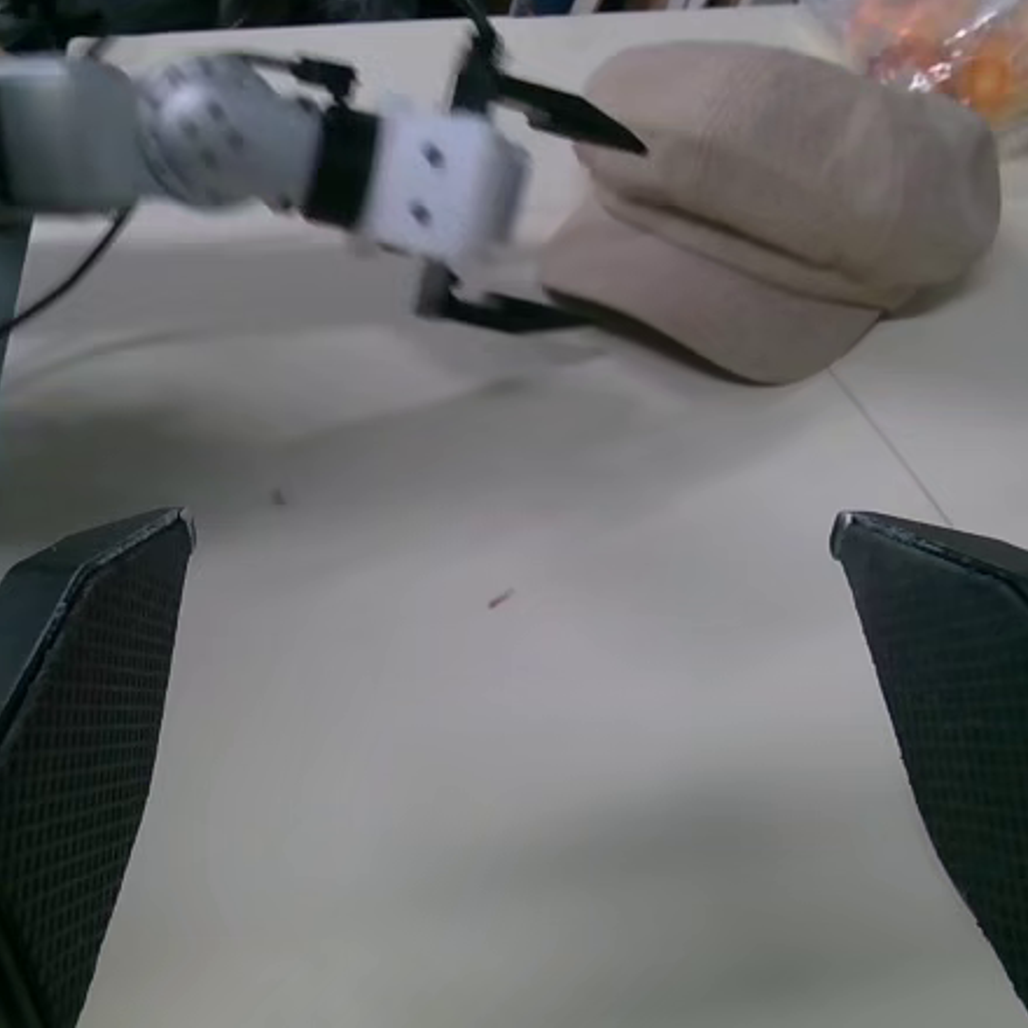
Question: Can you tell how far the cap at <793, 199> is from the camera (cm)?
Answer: About 41.2 centimetres.

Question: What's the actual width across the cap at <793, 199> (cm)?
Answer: roughly 19.5 centimetres

